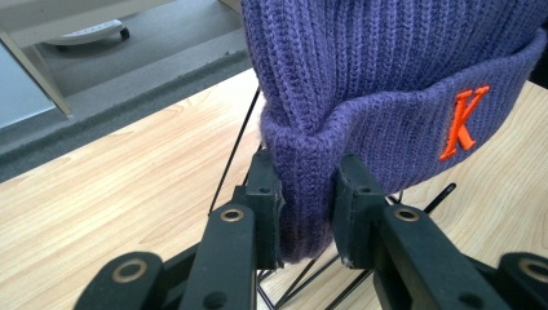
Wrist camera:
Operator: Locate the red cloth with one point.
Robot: Not visible.
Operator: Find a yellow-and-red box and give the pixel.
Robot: Yellow-and-red box not found.
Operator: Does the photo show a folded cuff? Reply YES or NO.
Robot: YES.
